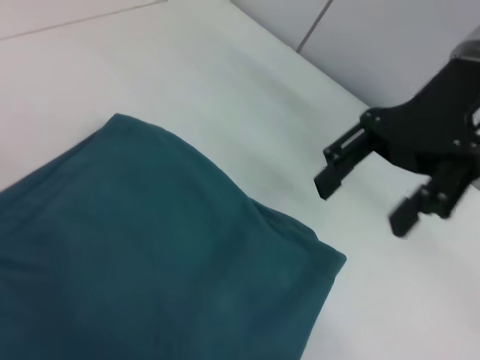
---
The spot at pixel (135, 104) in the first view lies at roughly 0.455 m from the camera.
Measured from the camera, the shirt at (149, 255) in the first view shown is 0.339 m away.
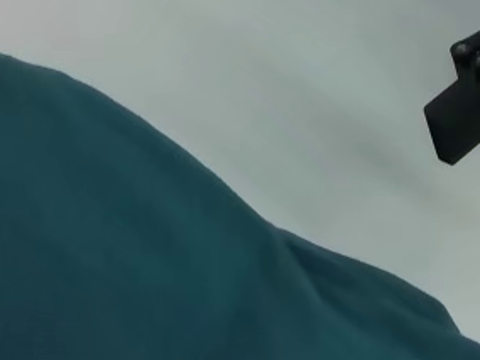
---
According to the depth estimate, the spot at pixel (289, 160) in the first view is 0.520 m from the camera.
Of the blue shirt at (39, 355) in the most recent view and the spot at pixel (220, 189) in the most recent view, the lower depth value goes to the blue shirt at (39, 355) in the most recent view.
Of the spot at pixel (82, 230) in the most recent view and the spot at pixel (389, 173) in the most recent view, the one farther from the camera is the spot at pixel (389, 173) in the most recent view.
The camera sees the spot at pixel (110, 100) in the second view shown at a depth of 0.411 m.
